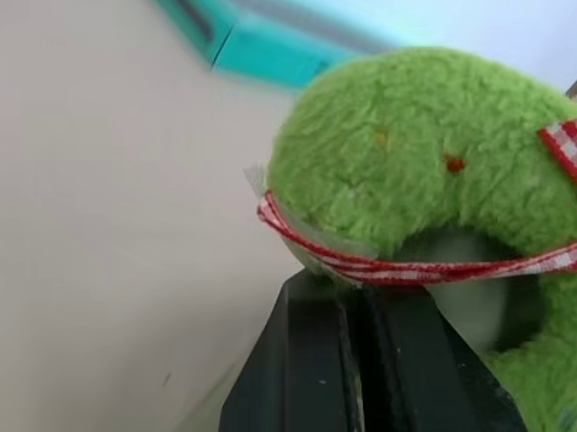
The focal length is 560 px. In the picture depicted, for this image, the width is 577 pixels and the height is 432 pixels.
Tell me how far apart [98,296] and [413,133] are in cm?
15.5

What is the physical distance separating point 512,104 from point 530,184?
14mm

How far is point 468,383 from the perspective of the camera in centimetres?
6.5

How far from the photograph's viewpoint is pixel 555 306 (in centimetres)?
9.2

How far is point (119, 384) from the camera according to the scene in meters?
0.183

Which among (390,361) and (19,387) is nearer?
(390,361)

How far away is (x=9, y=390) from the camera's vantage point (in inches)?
6.37

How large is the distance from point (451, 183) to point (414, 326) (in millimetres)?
31

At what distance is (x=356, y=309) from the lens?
0.267 feet

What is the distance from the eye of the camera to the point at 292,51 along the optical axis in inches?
19.99

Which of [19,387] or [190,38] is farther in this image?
[190,38]

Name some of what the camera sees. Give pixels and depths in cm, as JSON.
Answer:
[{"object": "keychain", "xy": [506, 264], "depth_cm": 8.4}]

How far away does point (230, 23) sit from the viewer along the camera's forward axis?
18.03 inches

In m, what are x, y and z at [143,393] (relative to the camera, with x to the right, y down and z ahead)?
(-0.048, 0.059, 0.185)

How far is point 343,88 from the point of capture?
0.313 ft

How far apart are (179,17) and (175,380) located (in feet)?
1.262

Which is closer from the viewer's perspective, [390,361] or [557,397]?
[390,361]

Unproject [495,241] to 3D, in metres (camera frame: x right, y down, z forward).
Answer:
(0.035, 0.004, 0.093)
